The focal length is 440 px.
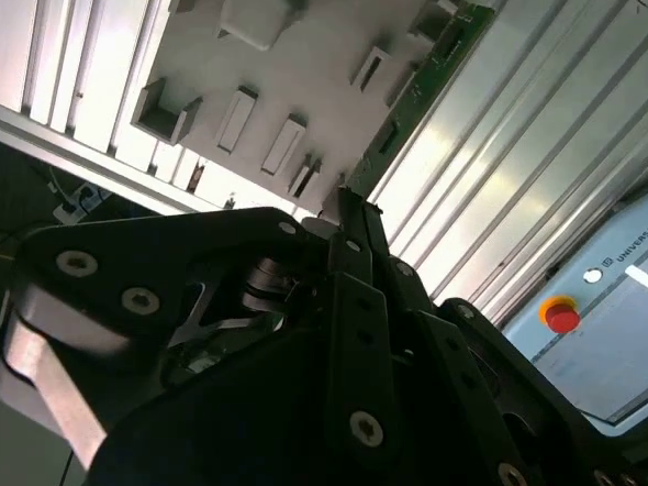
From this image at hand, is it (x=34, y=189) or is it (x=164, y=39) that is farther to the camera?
(x=34, y=189)

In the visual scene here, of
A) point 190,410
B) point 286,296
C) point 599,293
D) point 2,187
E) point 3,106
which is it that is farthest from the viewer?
point 2,187

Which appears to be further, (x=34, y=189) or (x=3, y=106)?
(x=34, y=189)

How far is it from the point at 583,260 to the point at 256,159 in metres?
0.32

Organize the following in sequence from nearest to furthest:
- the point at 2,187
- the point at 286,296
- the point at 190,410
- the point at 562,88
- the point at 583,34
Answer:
the point at 190,410, the point at 286,296, the point at 583,34, the point at 562,88, the point at 2,187

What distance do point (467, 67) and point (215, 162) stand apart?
0.763 feet

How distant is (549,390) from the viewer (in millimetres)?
102

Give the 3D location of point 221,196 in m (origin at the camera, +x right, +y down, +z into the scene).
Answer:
(-0.100, -0.046, 0.426)

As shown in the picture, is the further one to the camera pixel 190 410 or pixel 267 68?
pixel 267 68

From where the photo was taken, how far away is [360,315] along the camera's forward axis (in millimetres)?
90

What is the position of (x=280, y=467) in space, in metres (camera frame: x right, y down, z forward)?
(-0.006, 0.031, 0.060)

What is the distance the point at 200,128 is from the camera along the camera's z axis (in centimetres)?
38.3

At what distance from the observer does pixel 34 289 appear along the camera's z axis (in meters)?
0.07

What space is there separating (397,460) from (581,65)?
39.3cm

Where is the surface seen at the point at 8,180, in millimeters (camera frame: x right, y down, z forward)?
(-972, -191, 1325)

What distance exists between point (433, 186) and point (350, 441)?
374 millimetres

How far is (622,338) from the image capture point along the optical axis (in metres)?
0.46

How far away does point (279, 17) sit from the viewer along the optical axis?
213 millimetres

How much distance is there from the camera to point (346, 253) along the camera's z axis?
0.12m

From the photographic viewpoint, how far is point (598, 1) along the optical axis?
0.33 m

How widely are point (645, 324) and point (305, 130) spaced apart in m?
0.40

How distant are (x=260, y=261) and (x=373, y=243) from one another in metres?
0.04

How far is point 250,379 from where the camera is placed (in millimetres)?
71
